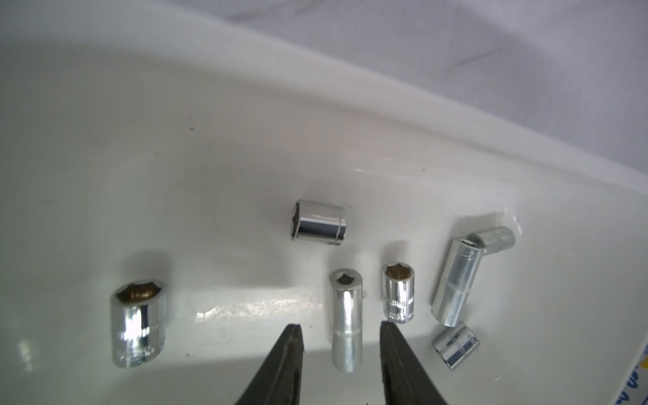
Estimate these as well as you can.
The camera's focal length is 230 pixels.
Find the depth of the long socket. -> Approx. 11.4 cm.
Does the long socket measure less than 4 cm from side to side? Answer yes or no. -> Yes.
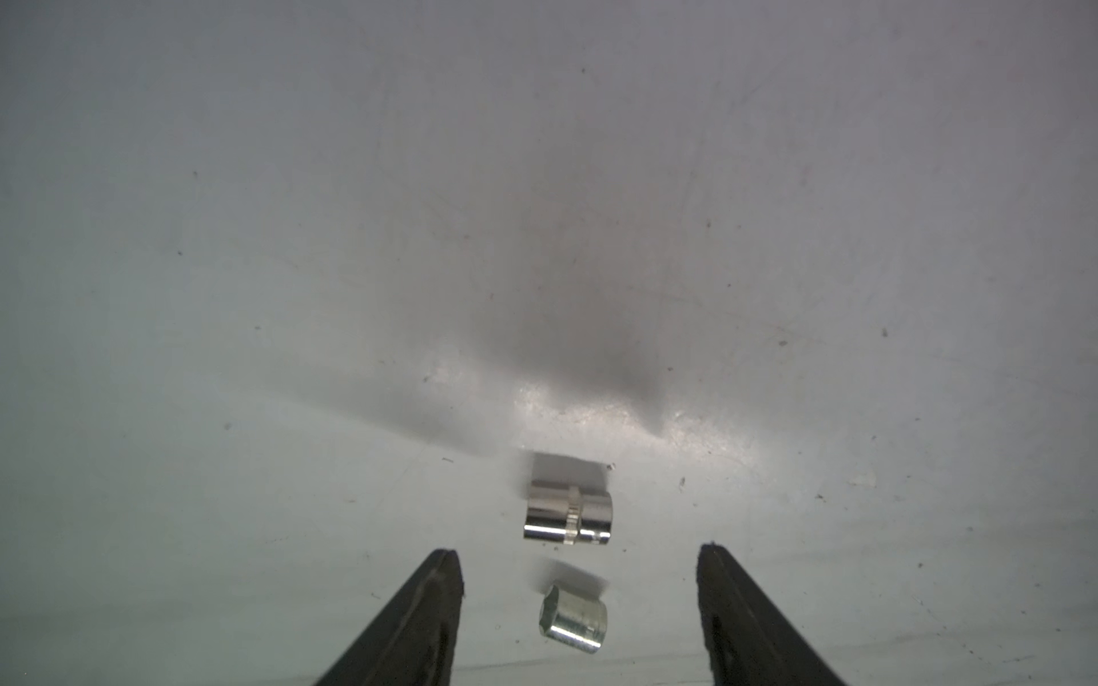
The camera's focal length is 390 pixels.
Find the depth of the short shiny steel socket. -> Approx. 13.4 cm.
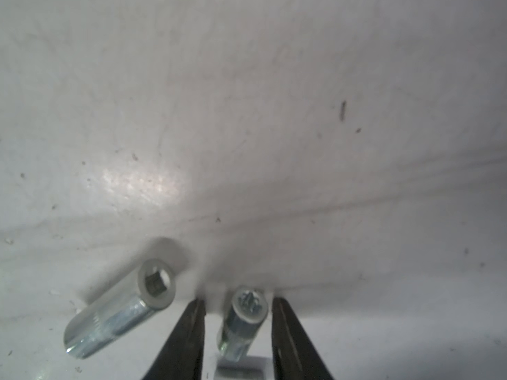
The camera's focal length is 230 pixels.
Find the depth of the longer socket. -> Approx. 7.8 cm.
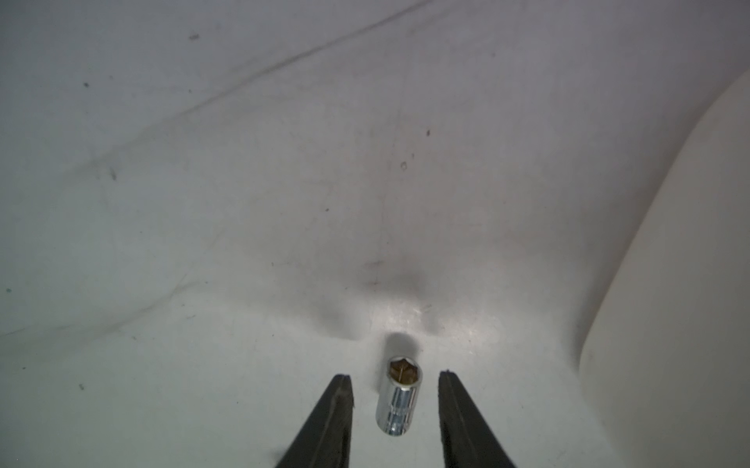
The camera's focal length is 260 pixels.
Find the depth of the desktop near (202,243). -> Approx. 9.5 cm.
